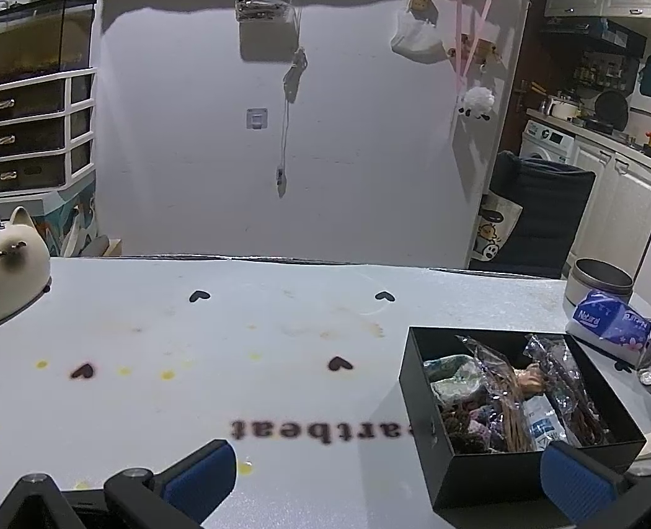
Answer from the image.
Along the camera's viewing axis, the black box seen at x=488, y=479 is 32.1 cm out.
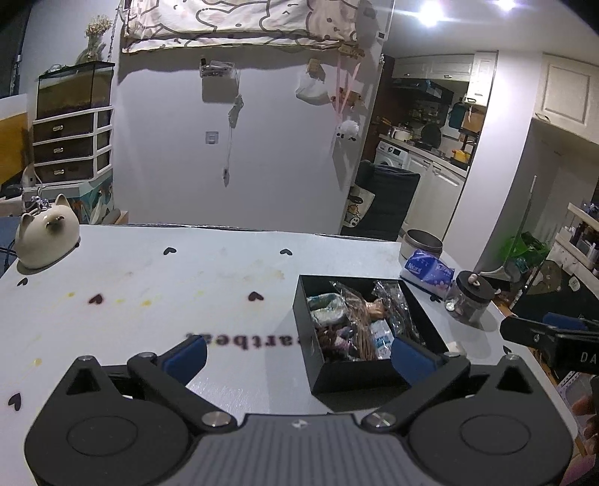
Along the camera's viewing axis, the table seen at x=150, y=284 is 46.1 cm out.
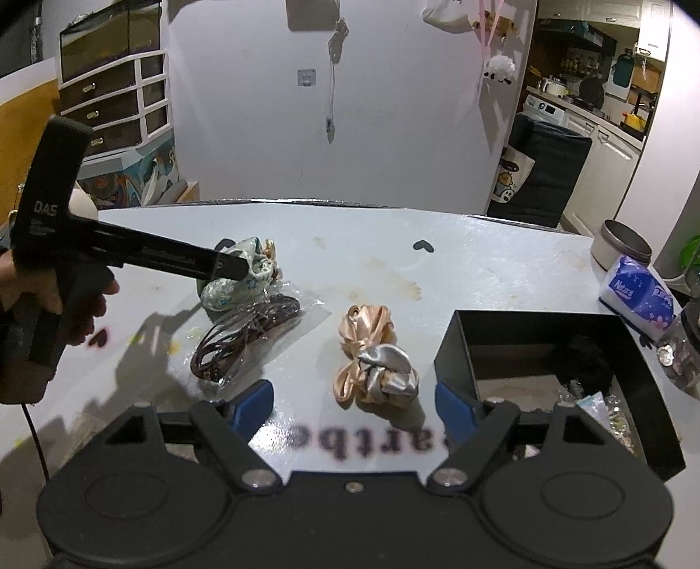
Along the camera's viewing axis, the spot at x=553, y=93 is 192.3 cm out.
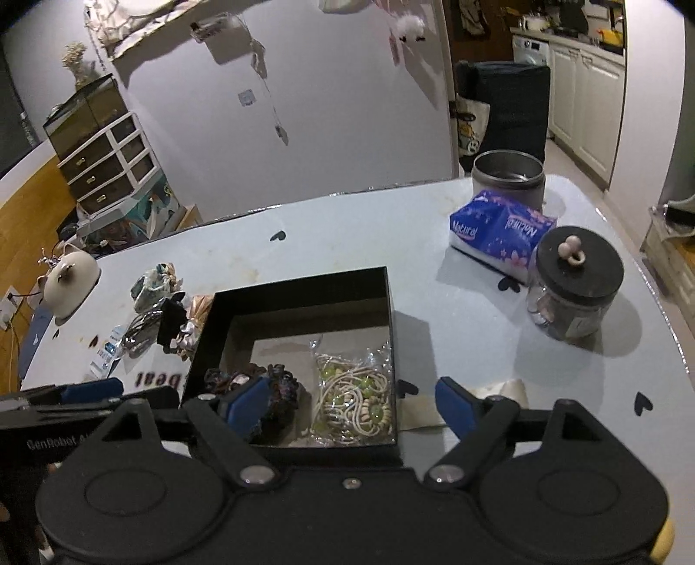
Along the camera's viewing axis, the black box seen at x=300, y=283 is 33.5 cm out.
